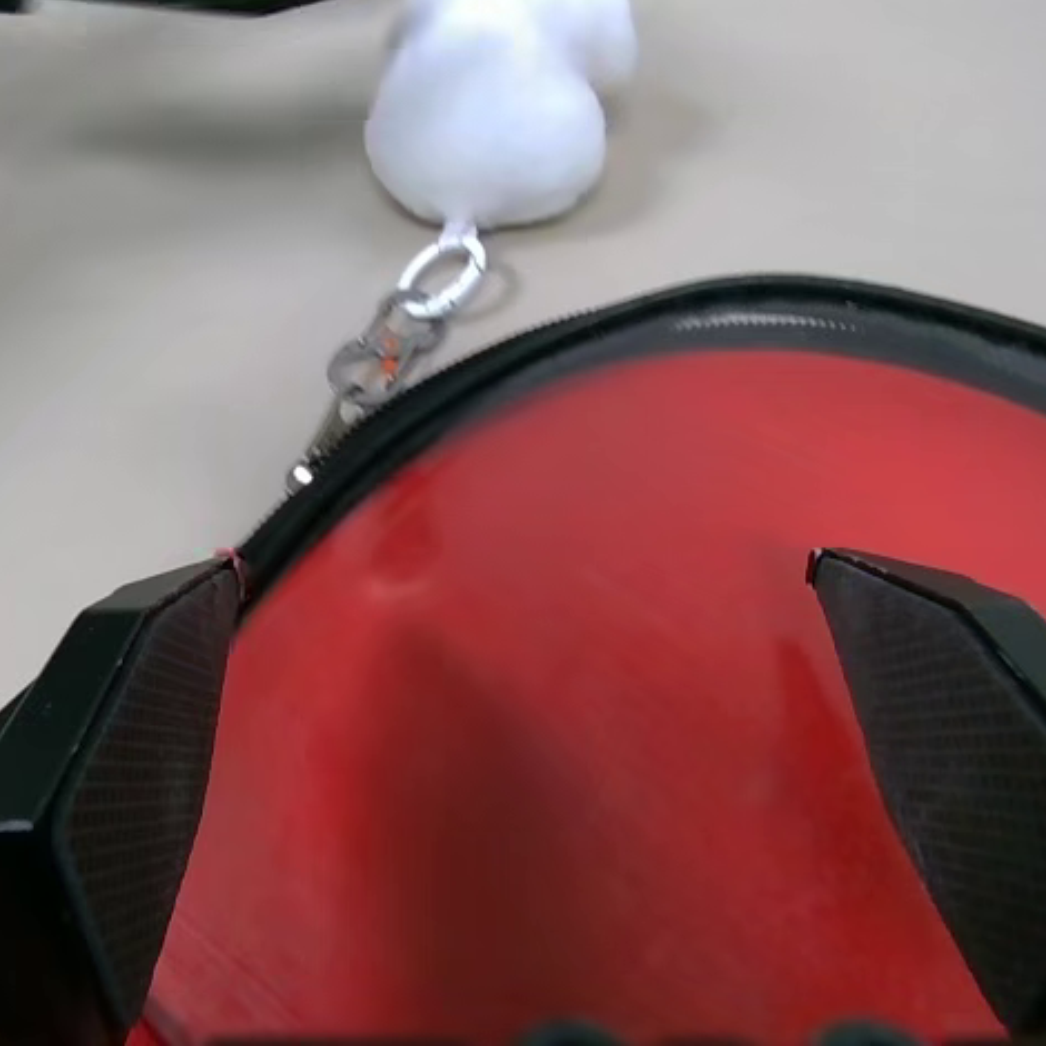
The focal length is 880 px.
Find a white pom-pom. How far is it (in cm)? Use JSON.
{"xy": [484, 134], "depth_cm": 18.6}
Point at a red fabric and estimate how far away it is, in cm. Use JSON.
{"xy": [544, 768], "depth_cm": 11.1}
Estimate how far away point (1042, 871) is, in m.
0.065
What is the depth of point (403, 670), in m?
0.126
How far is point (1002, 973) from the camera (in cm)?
6.9
